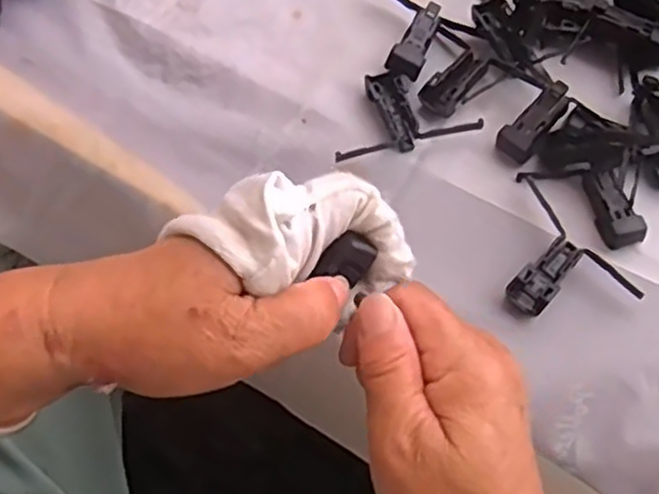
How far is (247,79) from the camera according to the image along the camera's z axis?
418mm

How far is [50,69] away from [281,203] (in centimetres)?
24.2

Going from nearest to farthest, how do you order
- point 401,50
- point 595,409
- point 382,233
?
point 382,233 < point 595,409 < point 401,50

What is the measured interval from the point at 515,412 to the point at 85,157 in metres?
0.269

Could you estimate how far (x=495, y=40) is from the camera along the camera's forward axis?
1.336 ft

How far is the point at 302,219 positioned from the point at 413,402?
7.7 cm

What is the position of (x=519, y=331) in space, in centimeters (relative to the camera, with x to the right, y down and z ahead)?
(9.6, 4.2, 35.8)

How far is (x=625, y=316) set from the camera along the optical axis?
35.3 cm

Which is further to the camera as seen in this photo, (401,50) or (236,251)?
(401,50)

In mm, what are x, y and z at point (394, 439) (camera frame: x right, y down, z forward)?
(23, 67, 254)

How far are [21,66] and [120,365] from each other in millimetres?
249

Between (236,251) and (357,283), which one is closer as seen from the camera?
(236,251)

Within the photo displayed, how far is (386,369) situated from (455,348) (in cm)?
2.6

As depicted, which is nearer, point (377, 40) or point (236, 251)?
point (236, 251)

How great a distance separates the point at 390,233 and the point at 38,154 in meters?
0.228

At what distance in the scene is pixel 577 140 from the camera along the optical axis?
376 millimetres

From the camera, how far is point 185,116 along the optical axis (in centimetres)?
41.0

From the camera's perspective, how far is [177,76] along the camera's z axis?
0.418m

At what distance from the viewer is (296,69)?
0.417 meters

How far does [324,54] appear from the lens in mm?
419

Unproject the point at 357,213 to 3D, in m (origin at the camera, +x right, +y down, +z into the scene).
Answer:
(0.011, -0.013, 0.279)

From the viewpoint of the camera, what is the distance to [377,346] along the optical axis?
267 mm

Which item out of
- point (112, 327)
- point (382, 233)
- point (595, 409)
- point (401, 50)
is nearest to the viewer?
point (112, 327)
